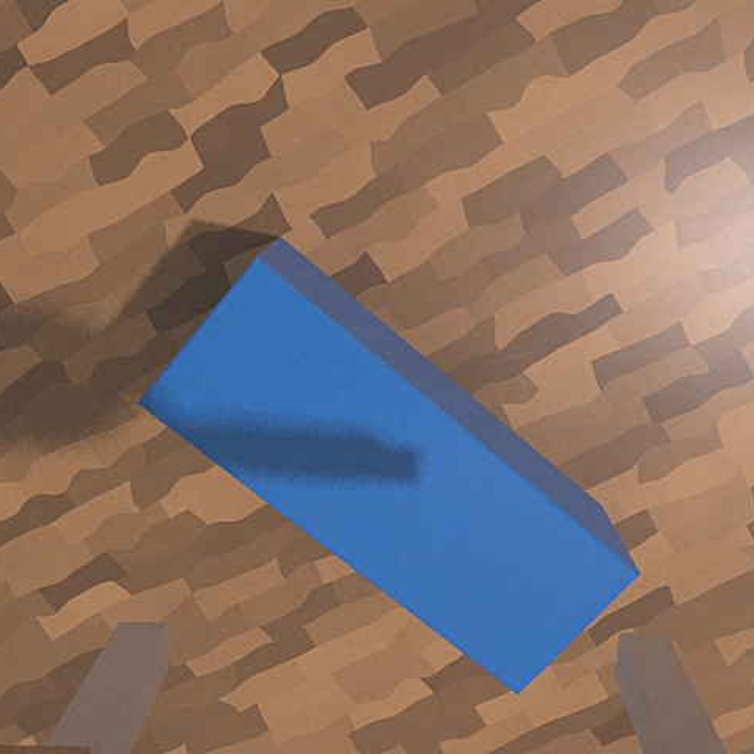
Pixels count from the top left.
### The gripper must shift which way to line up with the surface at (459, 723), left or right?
The lateral correction needed for the surface at (459, 723) is to the right.

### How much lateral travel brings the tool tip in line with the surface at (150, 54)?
For the fingers to line up with the surface at (150, 54), the hand should shift 8.2 cm to the left.

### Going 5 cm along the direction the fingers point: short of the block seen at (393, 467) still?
yes

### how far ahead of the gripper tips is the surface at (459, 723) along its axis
Measured along the approach axis, the fingertips are short of the surface at (459, 723) by 14.4 cm.

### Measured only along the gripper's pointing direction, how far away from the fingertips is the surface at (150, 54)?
Projected onto the approach axis, the distance from the fingertips to the surface at (150, 54) comes to 14.5 cm.

